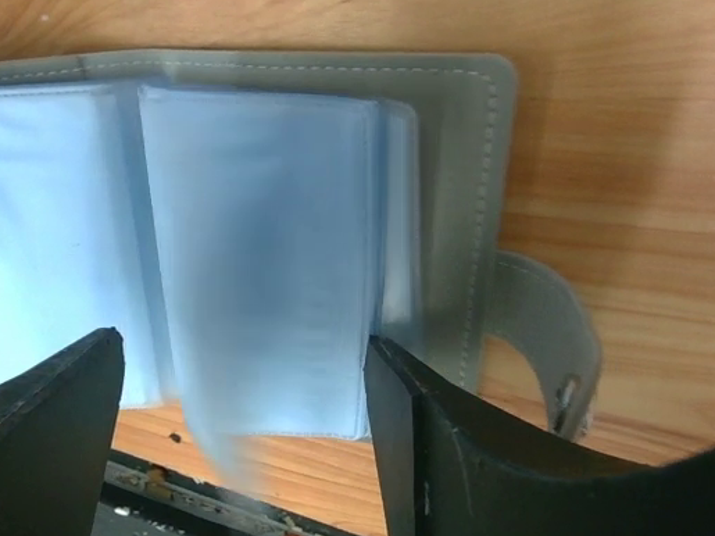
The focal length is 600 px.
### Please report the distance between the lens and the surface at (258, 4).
Roughly 0.128 m.

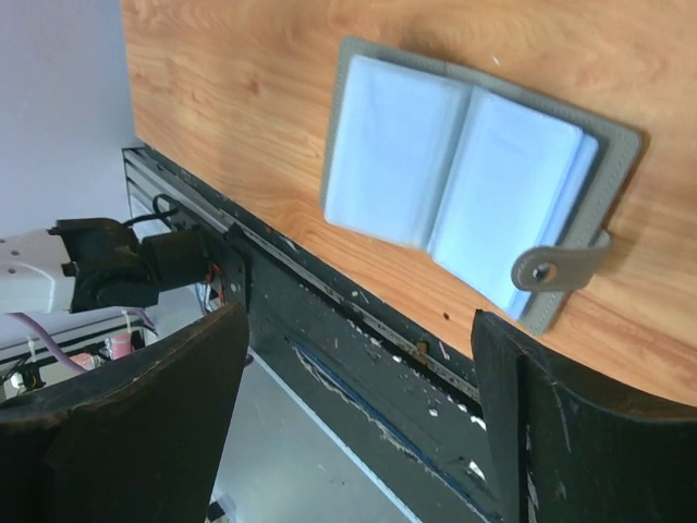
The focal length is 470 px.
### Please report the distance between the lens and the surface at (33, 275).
Roughly 0.416 m.

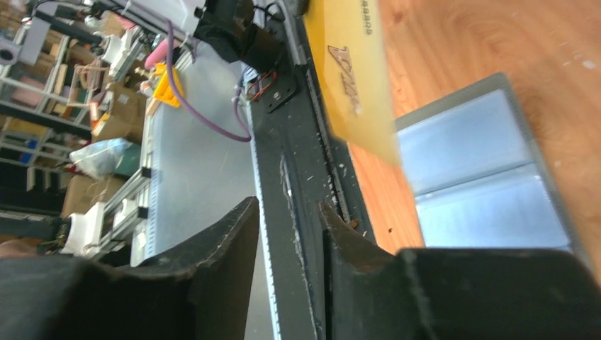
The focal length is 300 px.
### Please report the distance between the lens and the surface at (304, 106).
Roughly 0.438 m.

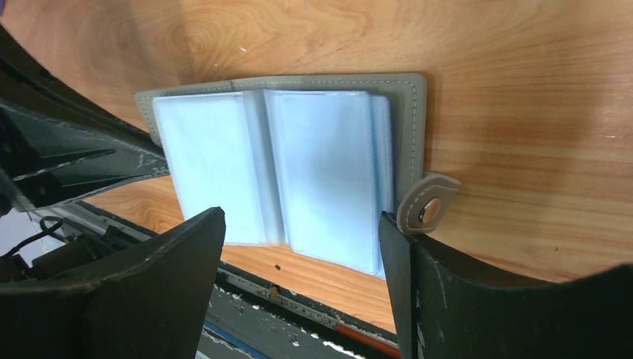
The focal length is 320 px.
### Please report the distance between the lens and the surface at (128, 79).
Roughly 0.245 m.

